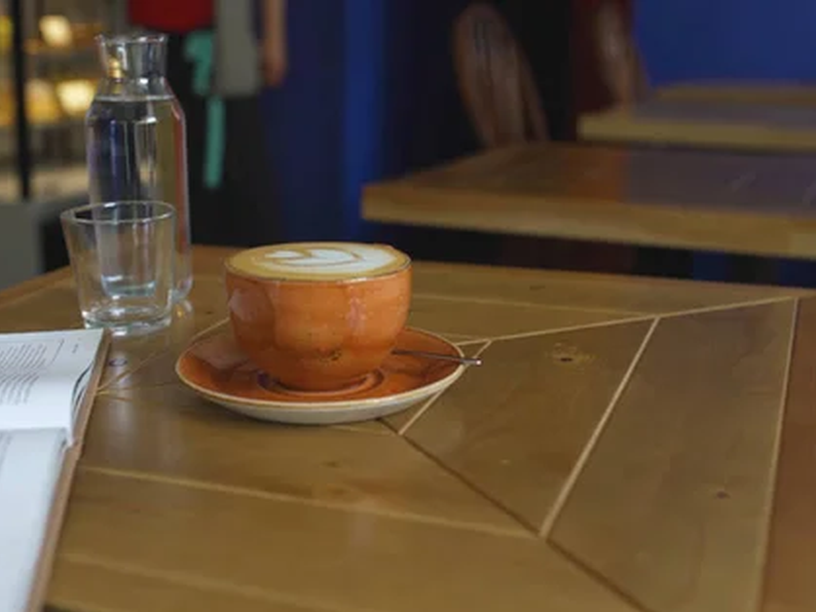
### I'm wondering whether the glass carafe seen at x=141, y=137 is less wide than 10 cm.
yes

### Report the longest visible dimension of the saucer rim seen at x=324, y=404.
Probably 14.9 cm.

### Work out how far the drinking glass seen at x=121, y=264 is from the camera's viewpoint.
The drinking glass seen at x=121, y=264 sits about 121.9 cm away.

